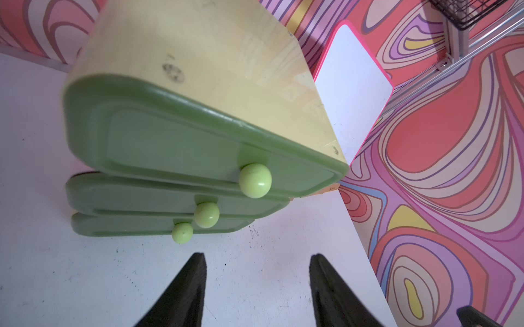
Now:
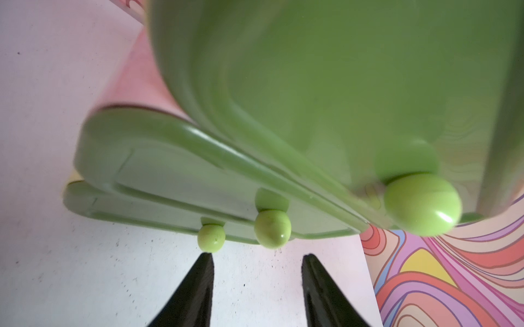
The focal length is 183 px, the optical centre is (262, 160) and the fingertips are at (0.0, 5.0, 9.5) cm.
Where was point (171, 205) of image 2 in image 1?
[146, 215]
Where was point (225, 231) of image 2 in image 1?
[192, 226]
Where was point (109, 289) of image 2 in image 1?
[116, 280]
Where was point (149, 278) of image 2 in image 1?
[144, 269]
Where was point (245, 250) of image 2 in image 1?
[222, 238]
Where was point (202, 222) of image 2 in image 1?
[174, 223]
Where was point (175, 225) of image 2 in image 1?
[156, 229]
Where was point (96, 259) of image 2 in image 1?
[104, 263]
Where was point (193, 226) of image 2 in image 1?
[169, 227]
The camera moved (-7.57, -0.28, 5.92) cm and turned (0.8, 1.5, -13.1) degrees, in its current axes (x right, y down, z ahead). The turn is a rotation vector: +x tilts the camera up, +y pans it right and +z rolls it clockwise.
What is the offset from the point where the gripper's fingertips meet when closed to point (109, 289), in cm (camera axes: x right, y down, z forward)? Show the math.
Match in image 1: (116, 280)
Lens distortion: small
Without the rotation = (116, 280) rotated by (-0.8, -1.5, 13.1) degrees = (82, 248)
Shift in y = 248 − 289 = -41 px
Pixels from centre = 248 − 160 = 88 px
Depth = (focal length × move down − pixels from centre × move ahead) ÷ shift = (183 × (-0.28) − 88 × 5.92) ÷ (-41) = (-51.24 − 520.96) ÷ (-41) = -572.2 ÷ (-41) = 14.0 cm
Right of the camera ≈ -11.8 cm
Down from the camera ≈ 9.3 cm
From the fingertips = (right, down, depth) − fingertips = (-11.8, 9.3, 14.0) − (0.0, 5.0, 9.5) = (-11.8, 4.3, 4.5) cm
Between the fingers? no
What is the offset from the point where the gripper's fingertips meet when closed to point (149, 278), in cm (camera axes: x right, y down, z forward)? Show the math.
Match in image 1: (144, 269)
Lens distortion: small
Without the rotation = (144, 269) rotated by (-0.8, -1.5, 13.1) degrees = (114, 244)
Shift in x = 114 − 149 = -35 px
Pixels from centre = 114 − 262 = -148 px
Depth = (focal length × move right − pixels from centre × move ahead) ÷ shift = (183 × (-7.57) − (-148) × 5.92) ÷ (-35) = (-1385.31 − (-876.16)) ÷ (-35) = -509.15 ÷ (-35) = 14.5 cm
Right of the camera ≈ -9.1 cm
Down from the camera ≈ 8.8 cm
From the fingertips = (right, down, depth) − fingertips = (-9.1, 8.8, 14.5) − (0.0, 5.0, 9.5) = (-9.1, 3.8, 5.0) cm
Between the fingers? no
